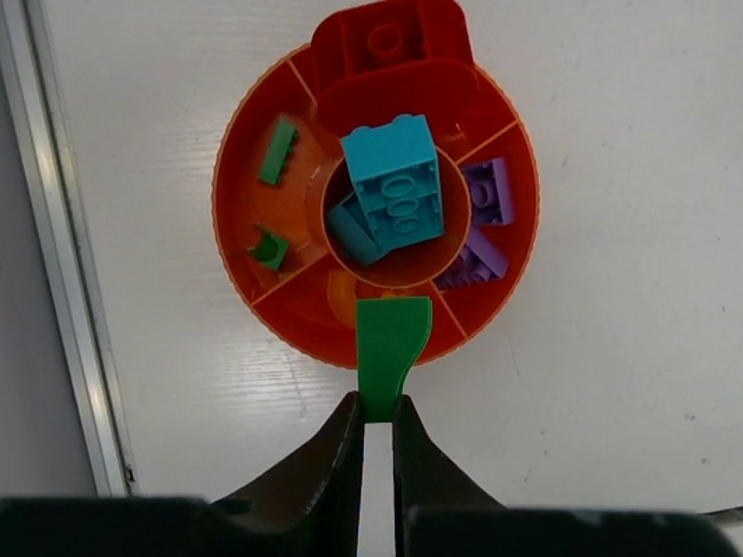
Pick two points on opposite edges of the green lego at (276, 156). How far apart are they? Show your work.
Real size ≈ 3.2 cm
Edges: (266, 183), (290, 121)
Apparent size = √((290 - 266)² + (183 - 121)²) = 66 px
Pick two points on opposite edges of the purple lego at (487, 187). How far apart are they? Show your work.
Real size ≈ 3.0 cm
Edges: (483, 163), (495, 224)
Apparent size = √((495 - 483)² + (224 - 163)²) = 62 px
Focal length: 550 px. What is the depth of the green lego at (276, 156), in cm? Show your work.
Distance from the camera = focal length × real size / apparent size = 550 × 3.2 / 66 = 26.7 cm
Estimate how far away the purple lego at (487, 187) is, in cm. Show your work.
Distance from the camera = focal length × real size / apparent size = 550 × 3.0 / 62 = 26.6 cm
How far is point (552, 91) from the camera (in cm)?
33.8
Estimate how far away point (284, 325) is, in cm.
25.5
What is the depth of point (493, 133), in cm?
25.2
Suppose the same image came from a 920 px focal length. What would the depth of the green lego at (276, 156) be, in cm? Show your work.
Distance from the camera = focal length × real size / apparent size = 920 × 3.2 / 66 = 44.6 cm
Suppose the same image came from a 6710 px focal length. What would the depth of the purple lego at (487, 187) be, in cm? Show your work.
Distance from the camera = focal length × real size / apparent size = 6710 × 3.0 / 62 = 324.7 cm
